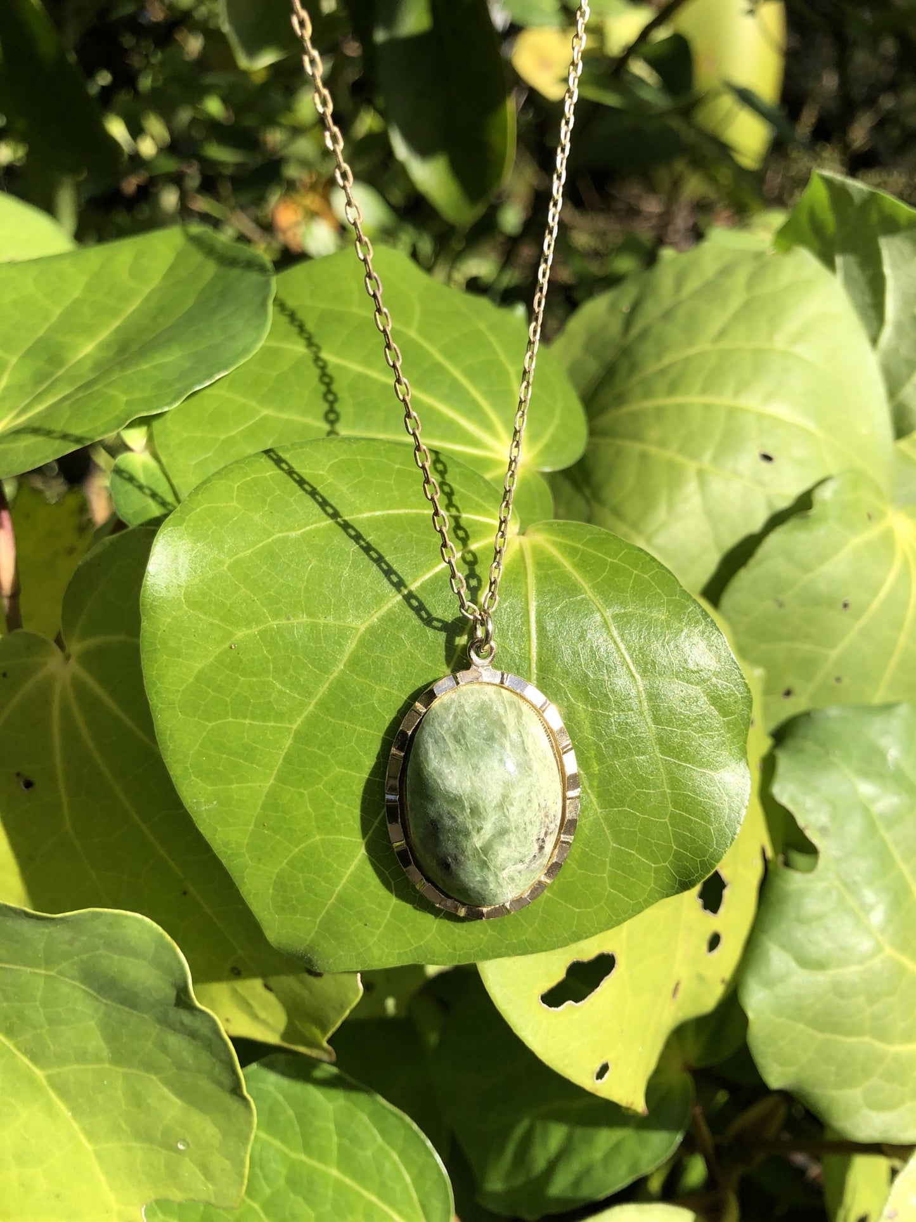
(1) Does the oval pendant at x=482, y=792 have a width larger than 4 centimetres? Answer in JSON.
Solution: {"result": false}
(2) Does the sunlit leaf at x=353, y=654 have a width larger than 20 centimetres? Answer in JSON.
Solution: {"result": false}
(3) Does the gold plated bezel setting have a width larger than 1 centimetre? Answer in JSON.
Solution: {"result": true}
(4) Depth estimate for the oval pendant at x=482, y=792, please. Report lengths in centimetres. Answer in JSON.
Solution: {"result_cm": 17.3}
